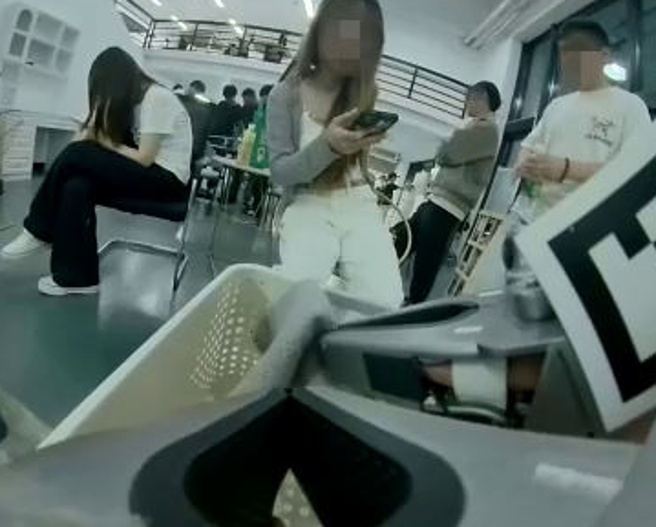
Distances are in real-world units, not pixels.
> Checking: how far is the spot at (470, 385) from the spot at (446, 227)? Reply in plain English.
The real-world distance between the spot at (470, 385) and the spot at (446, 227) is approximately 169.5 centimeters.
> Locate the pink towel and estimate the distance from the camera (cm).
I don't see any pink towel in this image.
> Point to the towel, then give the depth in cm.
(304, 310), 16.9 centimeters
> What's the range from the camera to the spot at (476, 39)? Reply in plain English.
The spot at (476, 39) appears at a camera distance of 420.9 centimeters.
